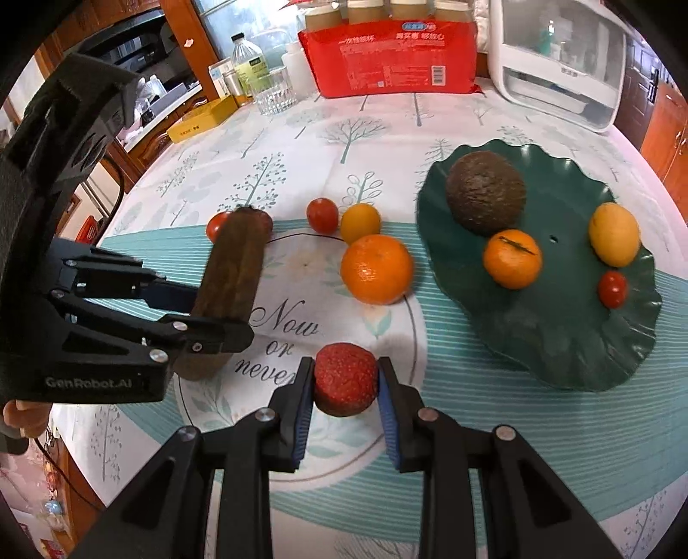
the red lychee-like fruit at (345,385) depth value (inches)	4
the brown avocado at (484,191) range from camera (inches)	5
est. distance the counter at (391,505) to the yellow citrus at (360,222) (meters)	0.19
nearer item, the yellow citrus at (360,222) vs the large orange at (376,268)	large orange
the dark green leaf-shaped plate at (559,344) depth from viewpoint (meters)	0.12
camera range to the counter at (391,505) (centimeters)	12
